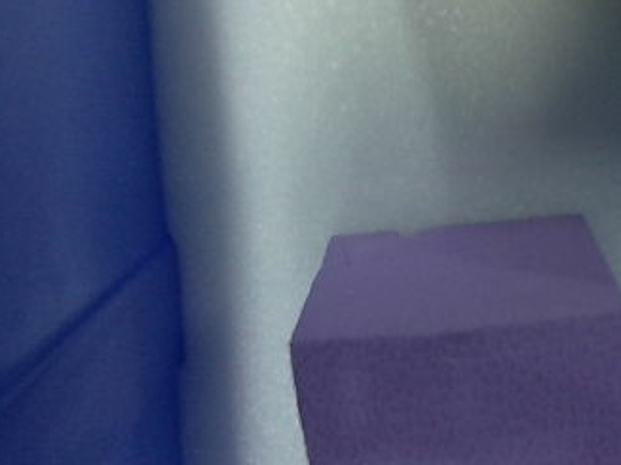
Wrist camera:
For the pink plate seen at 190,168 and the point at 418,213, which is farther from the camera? I don't see any pink plate in this image.
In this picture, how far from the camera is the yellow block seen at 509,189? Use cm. I don't see any yellow block in this image.
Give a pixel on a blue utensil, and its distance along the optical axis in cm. This photo doesn't show any blue utensil.
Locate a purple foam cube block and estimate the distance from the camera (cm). 470,441, 15.1 cm
